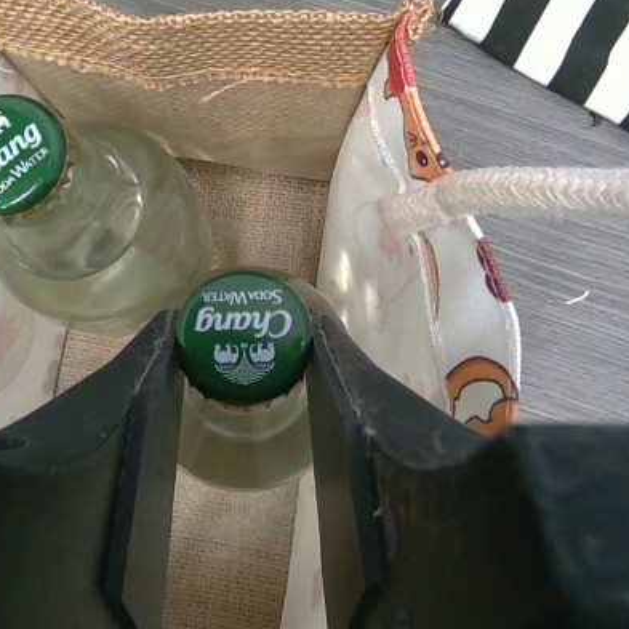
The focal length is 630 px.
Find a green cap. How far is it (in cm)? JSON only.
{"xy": [4, 149], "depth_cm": 12.8}
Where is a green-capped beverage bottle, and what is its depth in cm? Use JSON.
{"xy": [96, 232], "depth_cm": 15.5}
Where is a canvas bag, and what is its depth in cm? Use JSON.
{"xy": [288, 112], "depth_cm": 19.1}
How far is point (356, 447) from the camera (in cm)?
7.6
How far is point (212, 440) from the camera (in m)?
0.155
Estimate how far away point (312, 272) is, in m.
0.285
